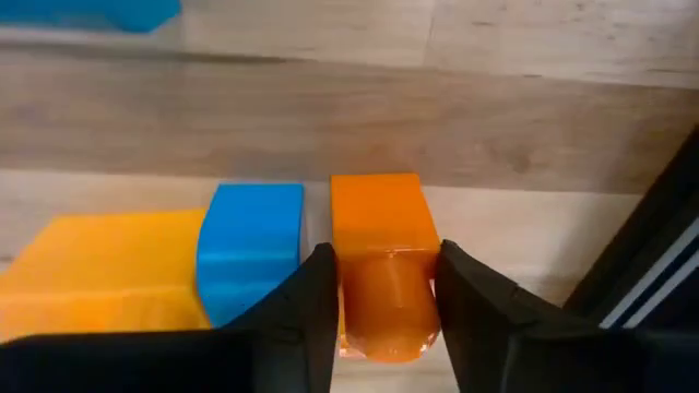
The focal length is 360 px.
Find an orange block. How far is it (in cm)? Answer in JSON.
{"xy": [376, 218], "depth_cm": 11.1}
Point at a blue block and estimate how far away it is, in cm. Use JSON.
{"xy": [253, 246], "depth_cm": 10.7}
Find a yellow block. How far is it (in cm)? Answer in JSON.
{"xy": [98, 272], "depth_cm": 10.9}
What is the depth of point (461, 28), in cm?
10.2
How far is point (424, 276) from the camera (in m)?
0.102
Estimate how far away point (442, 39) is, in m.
0.104
